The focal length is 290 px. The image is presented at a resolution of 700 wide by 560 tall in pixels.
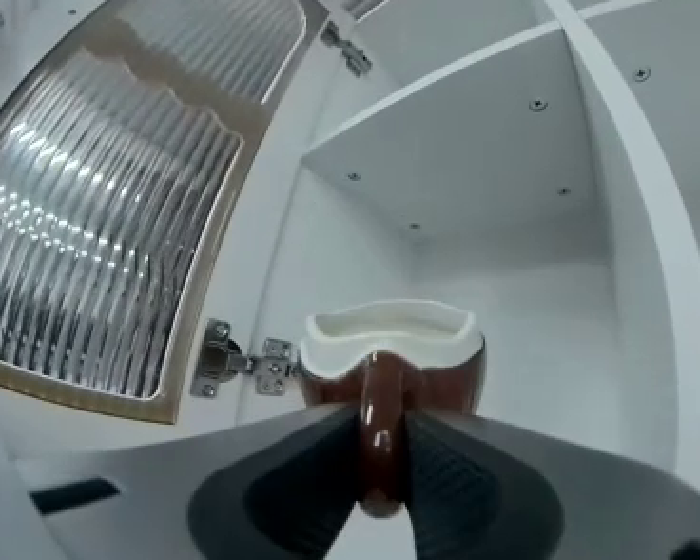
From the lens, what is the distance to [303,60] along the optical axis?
314 millimetres

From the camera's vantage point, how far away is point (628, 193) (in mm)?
99

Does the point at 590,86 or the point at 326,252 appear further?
the point at 326,252

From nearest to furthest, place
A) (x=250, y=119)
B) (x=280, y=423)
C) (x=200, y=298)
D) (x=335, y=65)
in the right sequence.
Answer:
(x=280, y=423) → (x=200, y=298) → (x=250, y=119) → (x=335, y=65)

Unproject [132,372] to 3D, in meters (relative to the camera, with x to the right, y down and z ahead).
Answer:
(-0.156, 0.067, 0.179)

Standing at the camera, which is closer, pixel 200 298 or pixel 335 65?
pixel 200 298

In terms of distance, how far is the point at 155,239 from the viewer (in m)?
0.201

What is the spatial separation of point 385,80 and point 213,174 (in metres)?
0.373

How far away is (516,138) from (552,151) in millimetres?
41

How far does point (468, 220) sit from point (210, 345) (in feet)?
1.082

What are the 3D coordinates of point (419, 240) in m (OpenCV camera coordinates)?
(0.108, -0.060, 0.433)

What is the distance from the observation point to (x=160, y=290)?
0.201 m

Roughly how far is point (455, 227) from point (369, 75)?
0.291 meters

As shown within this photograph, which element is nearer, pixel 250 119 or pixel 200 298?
pixel 200 298

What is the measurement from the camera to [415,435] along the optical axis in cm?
9.4

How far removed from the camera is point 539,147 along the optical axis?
213 millimetres

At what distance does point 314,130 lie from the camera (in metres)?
0.316

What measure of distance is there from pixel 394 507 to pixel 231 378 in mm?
173

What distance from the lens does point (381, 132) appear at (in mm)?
246

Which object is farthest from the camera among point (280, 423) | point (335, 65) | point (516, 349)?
point (335, 65)

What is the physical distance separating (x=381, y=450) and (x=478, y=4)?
554 millimetres

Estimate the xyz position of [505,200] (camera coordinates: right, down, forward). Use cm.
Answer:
(18.2, -9.2, 30.1)

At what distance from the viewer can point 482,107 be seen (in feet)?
0.634
